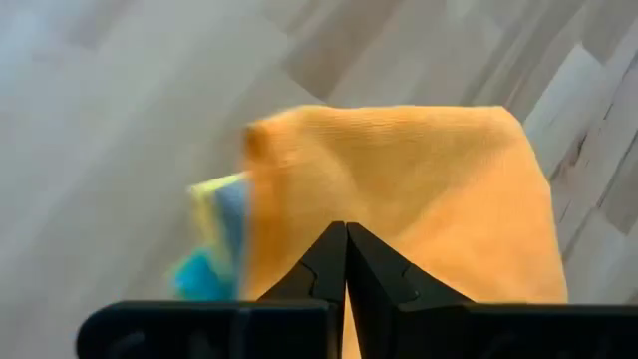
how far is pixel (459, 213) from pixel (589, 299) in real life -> approximately 0.174 m
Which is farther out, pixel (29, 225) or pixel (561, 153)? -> pixel (561, 153)
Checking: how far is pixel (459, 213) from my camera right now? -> approximately 0.172 m
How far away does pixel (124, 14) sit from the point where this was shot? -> approximately 0.190 m
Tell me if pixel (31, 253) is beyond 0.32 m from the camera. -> no
